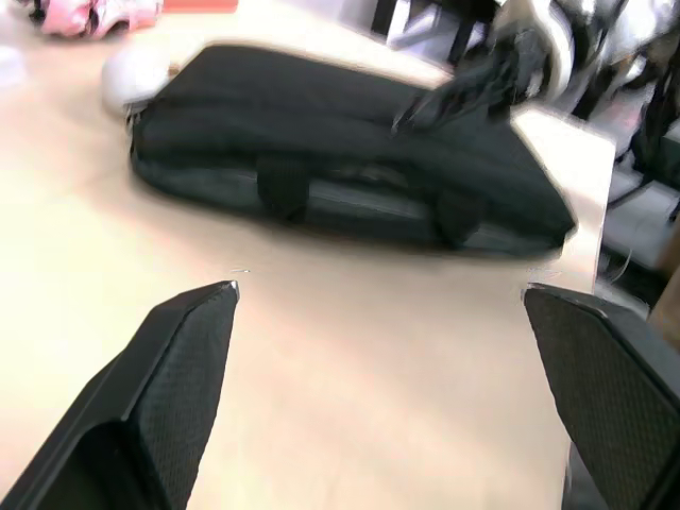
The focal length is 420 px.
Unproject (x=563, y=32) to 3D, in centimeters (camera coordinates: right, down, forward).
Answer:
(15.2, -15.1, 28.0)

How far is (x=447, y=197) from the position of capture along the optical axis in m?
0.31

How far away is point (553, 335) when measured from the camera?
8.8 cm

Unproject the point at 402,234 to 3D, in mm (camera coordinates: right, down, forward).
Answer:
(46, -15, 308)

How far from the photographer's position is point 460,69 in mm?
295

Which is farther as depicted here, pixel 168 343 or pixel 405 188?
pixel 405 188

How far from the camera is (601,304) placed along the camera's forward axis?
78 mm

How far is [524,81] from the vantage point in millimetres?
288

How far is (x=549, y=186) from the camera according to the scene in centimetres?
34.2

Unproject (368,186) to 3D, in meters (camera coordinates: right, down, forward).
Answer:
(0.020, -0.050, 0.304)

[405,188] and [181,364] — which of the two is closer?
[181,364]

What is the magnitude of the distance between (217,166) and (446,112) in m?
0.17

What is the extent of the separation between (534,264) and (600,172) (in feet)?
0.80

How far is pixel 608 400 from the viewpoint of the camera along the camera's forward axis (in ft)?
0.23

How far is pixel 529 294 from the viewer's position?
0.10m

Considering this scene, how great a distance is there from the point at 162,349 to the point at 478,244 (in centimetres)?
29.6

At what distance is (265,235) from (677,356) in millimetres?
269

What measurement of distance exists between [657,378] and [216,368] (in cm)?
7.6

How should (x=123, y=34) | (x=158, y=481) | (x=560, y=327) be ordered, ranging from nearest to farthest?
(x=158, y=481) → (x=560, y=327) → (x=123, y=34)

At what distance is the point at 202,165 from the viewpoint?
30.3 cm

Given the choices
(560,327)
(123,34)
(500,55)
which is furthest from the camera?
(123,34)

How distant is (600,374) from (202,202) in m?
0.28
